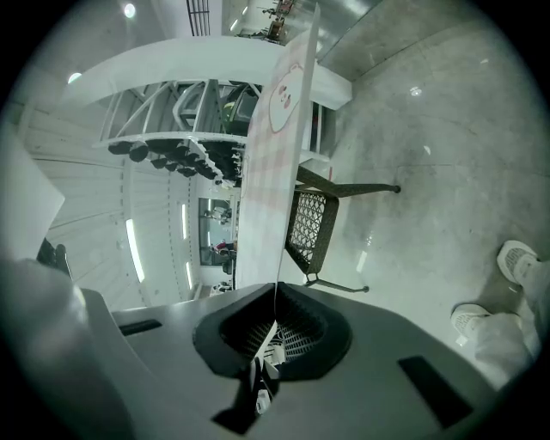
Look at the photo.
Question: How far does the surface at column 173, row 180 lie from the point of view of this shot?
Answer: Along the camera's viewing axis, the surface at column 173, row 180 is 11.4 feet out.

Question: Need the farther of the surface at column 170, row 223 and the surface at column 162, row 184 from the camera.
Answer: Checking the surface at column 170, row 223 against the surface at column 162, row 184, the farther from the camera turns out to be the surface at column 170, row 223.

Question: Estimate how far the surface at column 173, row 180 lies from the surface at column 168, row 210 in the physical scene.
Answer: distance from the surface at column 168, row 210 to the surface at column 173, row 180 is roughly 3.2 feet

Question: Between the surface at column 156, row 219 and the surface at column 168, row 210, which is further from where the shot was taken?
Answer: Comparing how far the surface at column 168, row 210 and the surface at column 156, row 219 are from the camera, the farther is the surface at column 168, row 210.

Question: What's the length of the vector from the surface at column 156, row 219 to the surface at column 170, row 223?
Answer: distance from the surface at column 156, row 219 to the surface at column 170, row 223 is roughly 2.4 feet

